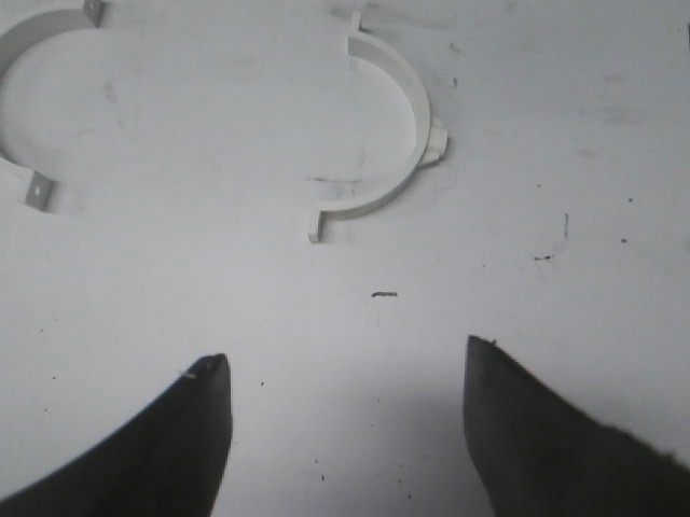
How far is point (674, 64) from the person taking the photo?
35.1cm

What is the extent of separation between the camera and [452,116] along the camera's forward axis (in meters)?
0.343

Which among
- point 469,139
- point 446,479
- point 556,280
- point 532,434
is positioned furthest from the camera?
point 469,139

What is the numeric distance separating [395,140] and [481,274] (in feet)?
0.328

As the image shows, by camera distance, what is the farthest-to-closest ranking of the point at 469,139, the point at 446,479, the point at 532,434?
1. the point at 469,139
2. the point at 446,479
3. the point at 532,434

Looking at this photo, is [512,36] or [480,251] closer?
[480,251]

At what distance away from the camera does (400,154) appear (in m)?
0.337

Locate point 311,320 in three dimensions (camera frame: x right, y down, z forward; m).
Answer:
(-0.018, 0.044, 0.312)

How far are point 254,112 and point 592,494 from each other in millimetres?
314

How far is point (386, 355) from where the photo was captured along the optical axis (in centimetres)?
30.7

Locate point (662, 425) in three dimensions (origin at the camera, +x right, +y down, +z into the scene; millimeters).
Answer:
(179, 100, 298)

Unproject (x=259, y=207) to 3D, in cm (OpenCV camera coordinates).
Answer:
(-5.1, -2.4, 32.8)

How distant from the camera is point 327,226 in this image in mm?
326

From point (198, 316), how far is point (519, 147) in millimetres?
223

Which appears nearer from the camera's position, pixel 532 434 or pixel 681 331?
pixel 532 434

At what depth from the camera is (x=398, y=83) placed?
0.348 m

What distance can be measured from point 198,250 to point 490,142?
0.194m

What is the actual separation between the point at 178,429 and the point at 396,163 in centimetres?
27.1

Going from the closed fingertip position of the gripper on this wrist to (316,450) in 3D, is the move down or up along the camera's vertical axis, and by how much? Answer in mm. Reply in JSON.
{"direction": "down", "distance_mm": 81}

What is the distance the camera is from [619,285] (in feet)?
1.037

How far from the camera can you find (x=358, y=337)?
310 millimetres

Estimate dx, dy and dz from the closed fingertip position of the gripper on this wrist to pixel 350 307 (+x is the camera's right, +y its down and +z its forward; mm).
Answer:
(3, 4, 197)

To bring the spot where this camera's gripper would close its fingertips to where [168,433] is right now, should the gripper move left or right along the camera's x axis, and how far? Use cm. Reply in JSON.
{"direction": "left", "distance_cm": 2.9}

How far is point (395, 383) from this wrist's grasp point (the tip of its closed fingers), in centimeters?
19.5

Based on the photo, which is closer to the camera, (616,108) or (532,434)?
(532,434)

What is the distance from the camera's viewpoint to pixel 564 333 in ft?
1.017

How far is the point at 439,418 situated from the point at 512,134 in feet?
0.594
